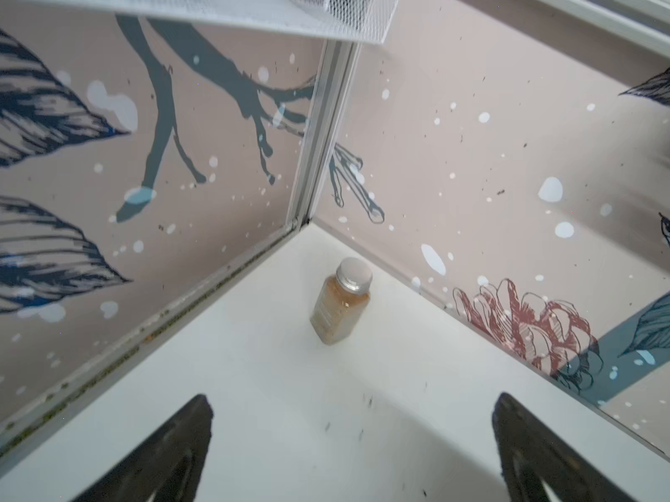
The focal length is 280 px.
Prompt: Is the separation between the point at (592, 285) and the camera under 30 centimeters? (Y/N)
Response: N

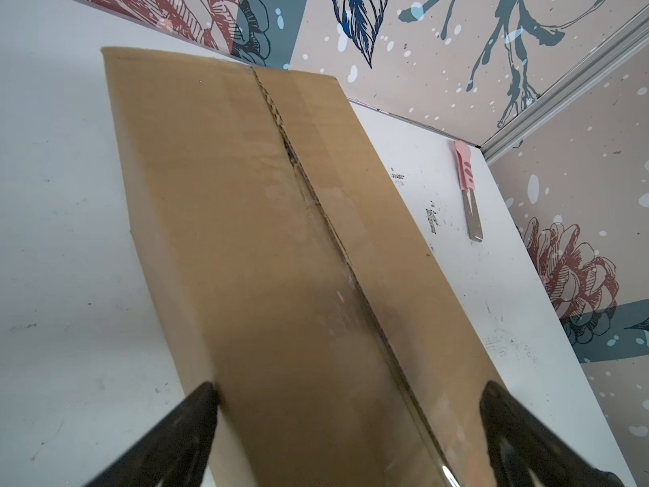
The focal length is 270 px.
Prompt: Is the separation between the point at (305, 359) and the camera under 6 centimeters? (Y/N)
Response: N

